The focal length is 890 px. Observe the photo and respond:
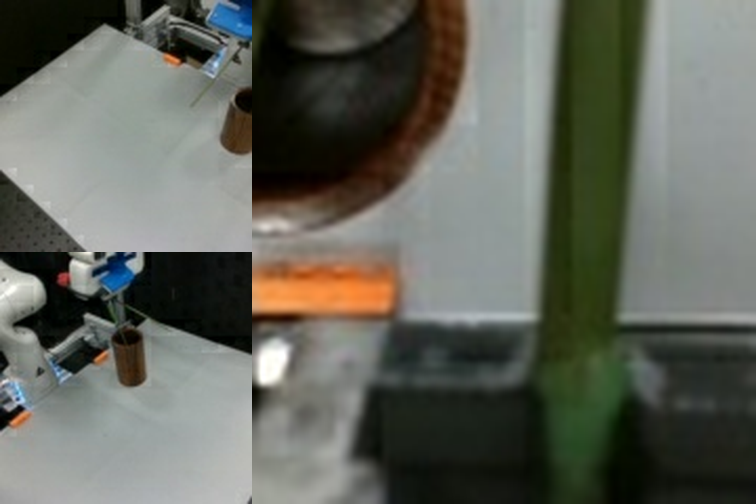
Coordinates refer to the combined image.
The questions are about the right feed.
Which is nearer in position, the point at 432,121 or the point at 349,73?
the point at 432,121

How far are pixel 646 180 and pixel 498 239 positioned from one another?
6.6cm

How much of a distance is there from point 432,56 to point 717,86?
0.189m

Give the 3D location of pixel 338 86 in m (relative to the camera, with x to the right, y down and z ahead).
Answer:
(-0.051, -0.051, 0.278)

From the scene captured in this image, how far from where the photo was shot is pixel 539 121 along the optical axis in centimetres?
35.1

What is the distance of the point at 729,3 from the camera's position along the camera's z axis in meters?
0.333

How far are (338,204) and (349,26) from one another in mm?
128

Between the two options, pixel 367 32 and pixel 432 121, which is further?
pixel 367 32

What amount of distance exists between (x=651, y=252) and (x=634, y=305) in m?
0.027

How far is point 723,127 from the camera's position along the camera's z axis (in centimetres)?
35.5

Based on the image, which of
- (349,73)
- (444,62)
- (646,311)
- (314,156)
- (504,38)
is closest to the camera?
(444,62)

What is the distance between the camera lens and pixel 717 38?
0.338 m

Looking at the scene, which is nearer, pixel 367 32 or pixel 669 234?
pixel 367 32

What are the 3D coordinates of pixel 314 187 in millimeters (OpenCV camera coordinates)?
(-42, -14, 202)

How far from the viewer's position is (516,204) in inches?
14.43

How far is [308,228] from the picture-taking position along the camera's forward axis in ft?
0.660

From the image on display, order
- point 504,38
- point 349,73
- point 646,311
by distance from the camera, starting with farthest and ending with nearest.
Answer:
1. point 646,311
2. point 504,38
3. point 349,73

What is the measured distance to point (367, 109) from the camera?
246 millimetres

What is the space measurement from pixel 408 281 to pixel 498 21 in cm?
11.5

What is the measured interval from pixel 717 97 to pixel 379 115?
0.543ft

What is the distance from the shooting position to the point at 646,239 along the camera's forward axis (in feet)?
1.236

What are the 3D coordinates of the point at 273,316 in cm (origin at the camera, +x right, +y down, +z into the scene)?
(-9.3, 2.6, 36.6)

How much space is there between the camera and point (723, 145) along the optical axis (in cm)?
35.8
